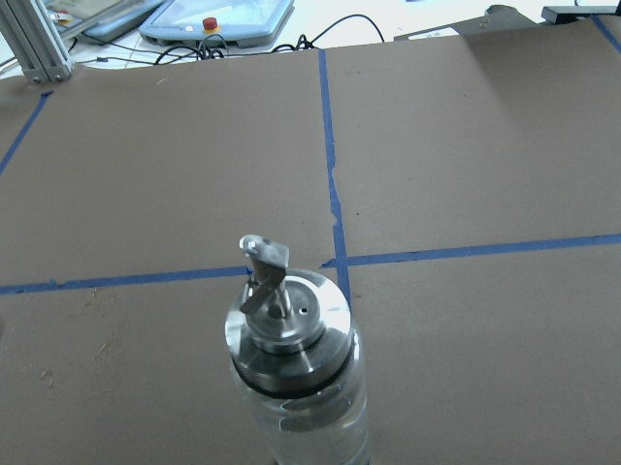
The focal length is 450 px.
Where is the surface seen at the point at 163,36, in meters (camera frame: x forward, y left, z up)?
(0.912, 0.302, 0.397)

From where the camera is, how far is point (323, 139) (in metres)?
0.526

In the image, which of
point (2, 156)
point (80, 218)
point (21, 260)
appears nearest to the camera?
point (21, 260)

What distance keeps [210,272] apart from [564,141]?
1.311 ft

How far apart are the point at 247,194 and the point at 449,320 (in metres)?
0.240

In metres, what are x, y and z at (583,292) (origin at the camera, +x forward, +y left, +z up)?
(0.365, -0.221, -0.050)

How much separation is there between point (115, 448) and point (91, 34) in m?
0.911

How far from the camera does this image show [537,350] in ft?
1.098

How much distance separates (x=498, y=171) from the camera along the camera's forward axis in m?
0.465

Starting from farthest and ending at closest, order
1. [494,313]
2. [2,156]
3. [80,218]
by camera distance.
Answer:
1. [2,156]
2. [80,218]
3. [494,313]

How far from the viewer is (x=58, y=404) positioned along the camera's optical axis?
0.337 m

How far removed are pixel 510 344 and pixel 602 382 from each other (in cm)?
6.3

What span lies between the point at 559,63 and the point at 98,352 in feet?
2.089

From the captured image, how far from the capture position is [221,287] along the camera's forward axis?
0.397 metres

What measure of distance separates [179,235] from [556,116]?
1.449 feet

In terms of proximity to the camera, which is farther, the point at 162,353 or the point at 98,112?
the point at 98,112

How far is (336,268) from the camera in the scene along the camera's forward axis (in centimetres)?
40.0

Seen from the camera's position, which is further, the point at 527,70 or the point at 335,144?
the point at 527,70

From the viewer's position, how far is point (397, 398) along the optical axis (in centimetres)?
32.0

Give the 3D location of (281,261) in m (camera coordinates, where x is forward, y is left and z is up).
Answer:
(0.152, 0.010, -0.010)

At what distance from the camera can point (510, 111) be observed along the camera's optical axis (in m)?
0.531

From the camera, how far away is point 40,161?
21.36 inches

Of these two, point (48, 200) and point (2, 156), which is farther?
point (2, 156)
